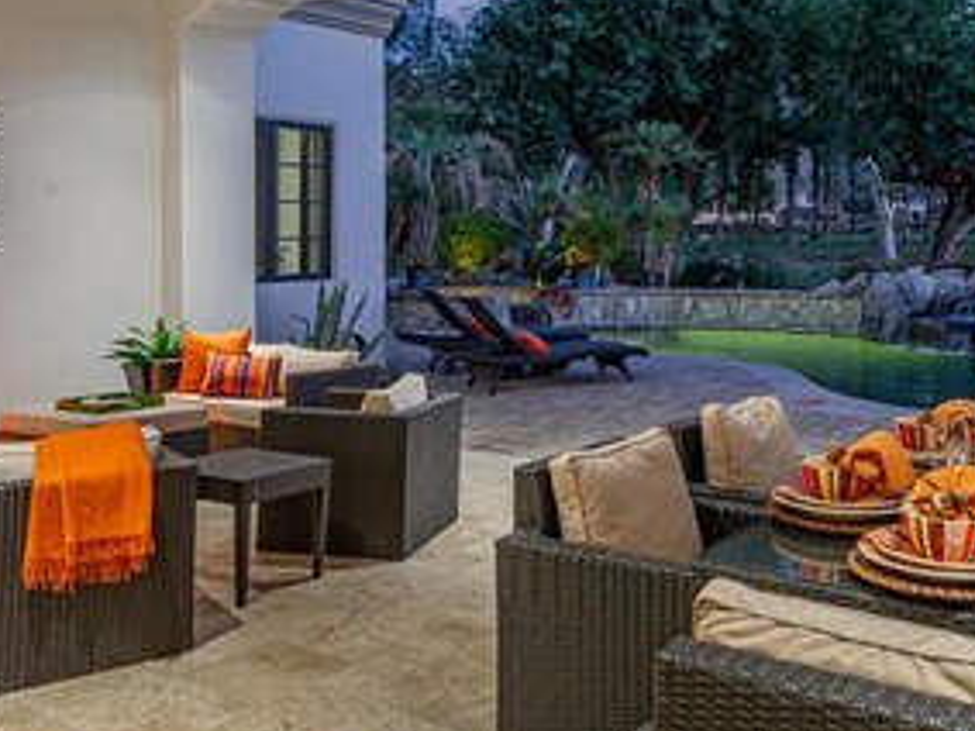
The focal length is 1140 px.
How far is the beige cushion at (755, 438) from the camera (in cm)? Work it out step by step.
Opposite edges: (701, 443), (797, 443)
Physical span ~ 28.9 cm
Apparent span = 797 - 701 = 96 px
Distance from the camera = focal length * physical span / apparent span = 1140 * 28.9 / 96 = 343.2 cm
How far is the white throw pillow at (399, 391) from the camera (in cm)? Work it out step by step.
Opposite edges: (361, 409), (428, 384)
Physical span ~ 31.6 cm
Apparent span = sqrt((428 - 361)**2 + (409 - 384)**2) = 72 px
Distance from the camera = focal length * physical span / apparent span = 1140 * 31.6 / 72 = 500.3 cm
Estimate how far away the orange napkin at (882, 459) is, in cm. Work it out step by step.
Opposite edges: (848, 467), (915, 467)
Physical span ~ 15.8 cm
Apparent span = 915 - 848 = 67 px
Distance from the camera = focal length * physical span / apparent span = 1140 * 15.8 / 67 = 268.8 cm
